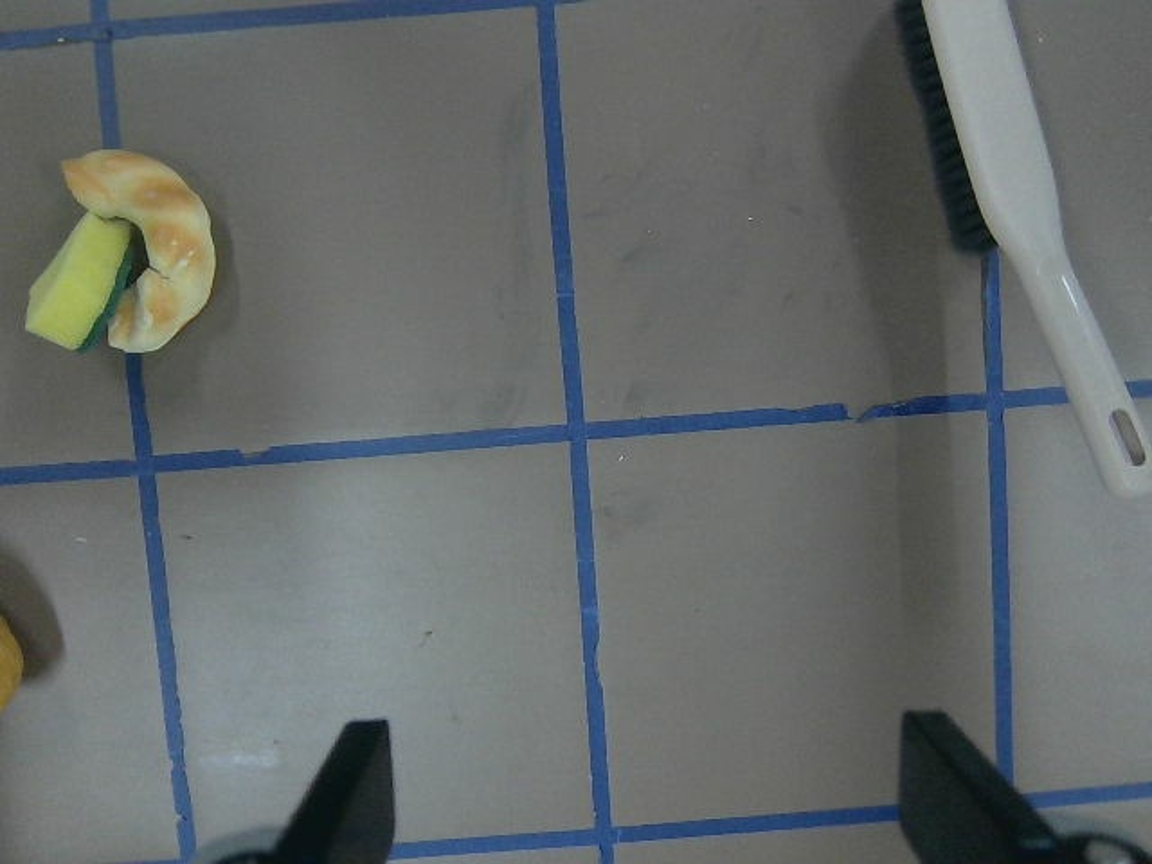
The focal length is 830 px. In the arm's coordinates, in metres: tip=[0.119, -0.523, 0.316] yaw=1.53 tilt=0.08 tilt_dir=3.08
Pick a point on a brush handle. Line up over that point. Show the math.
Brush handle: pixel (974, 35)
Going straight down, the gripper lands at: (603, 526)
Error right in the picture ≈ 0.185 m
Error up in the picture ≈ 0.246 m
Picture right, in the arm's axes = (cos(yaw), sin(yaw)) = (cos(1.53), sin(1.53)) = (0.041, 0.999)
Picture up, in the arm's axes = (-sin(yaw), cos(yaw)) = (-0.999, 0.041)
Move = error right × picture right + error up × picture up = 0.185 × (0.041, 0.999) + 0.246 × (-0.999, 0.041) = (-0.238, 0.195) m
Goal = tip + move = (0.119, -0.523) + (-0.238, 0.195) = (-0.119, -0.328) m
Length of the move = √((-0.238)² + 0.195²) = 0.308 m
Lined up already (within 0.02 m)? 0.308 ≥ 0.02, so no
